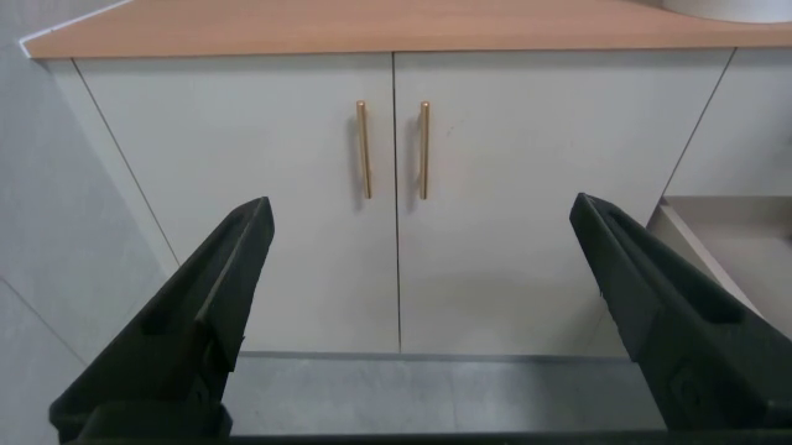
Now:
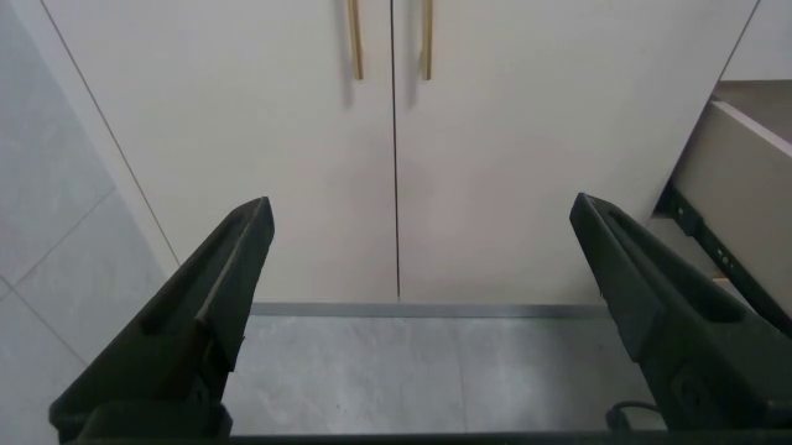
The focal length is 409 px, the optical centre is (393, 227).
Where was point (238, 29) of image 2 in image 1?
[269, 159]
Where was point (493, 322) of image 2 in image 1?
[483, 364]
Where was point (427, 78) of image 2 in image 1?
[424, 197]
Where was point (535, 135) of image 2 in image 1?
[514, 232]
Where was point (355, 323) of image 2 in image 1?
[361, 365]
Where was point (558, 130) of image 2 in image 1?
[533, 228]
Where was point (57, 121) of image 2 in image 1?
[117, 225]
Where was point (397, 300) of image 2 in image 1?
[398, 351]
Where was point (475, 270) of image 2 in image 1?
[466, 328]
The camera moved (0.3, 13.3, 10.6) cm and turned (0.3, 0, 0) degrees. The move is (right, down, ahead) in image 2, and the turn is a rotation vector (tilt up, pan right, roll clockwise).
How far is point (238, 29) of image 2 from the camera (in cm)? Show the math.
Same point in image 1: (269, 159)
Lens distortion: small
With the camera's turn undone = (269, 159) rotated by (-0.3, 0, 0) degrees = (269, 161)
Shift in y = 161 − 29 = 132 px
Pixels from centre = 161 − 227 = -66 px
Depth = (focal length × move down − pixels from centre × move ahead) / shift = (409 × 13.3 − (-66) × 10.6) / 132 = (5439.7 − (-699.6)) / 132 = 6139.3 / 132 = 46.5 cm
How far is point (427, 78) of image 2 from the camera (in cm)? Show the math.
Same point in image 1: (424, 197)
Lens distortion: small
With the camera's turn undone = (424, 197) rotated by (-0.3, 0, 0) degrees = (424, 199)
Shift in y = 199 − 78 = 121 px
Pixels from centre = 199 − 227 = -28 px
Depth = (focal length × move down − pixels from centre × move ahead) / shift = (409 × 13.3 − (-28) × 10.6) / 121 = (5439.7 − (-296.8)) / 121 = 5736.5 / 121 = 47.4 cm
